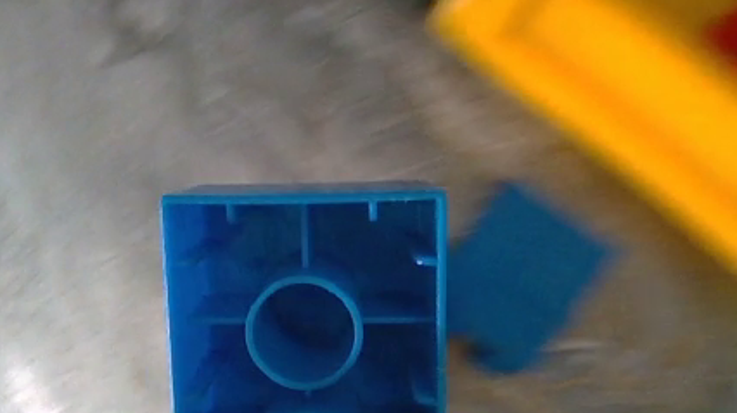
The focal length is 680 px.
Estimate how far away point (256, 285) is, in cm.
8.8
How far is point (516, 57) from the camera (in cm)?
14.9
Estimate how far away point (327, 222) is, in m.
0.086
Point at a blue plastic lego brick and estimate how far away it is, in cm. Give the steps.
Position in the image: (307, 294)
Edge pixels: (173, 400), (445, 400)
Size in pixels = 445 - 173 = 272 px
Real size ≈ 3.3 cm
Depth = focal length × real size / size in pixels = 680 × 3.3 / 272 = 8.2 cm
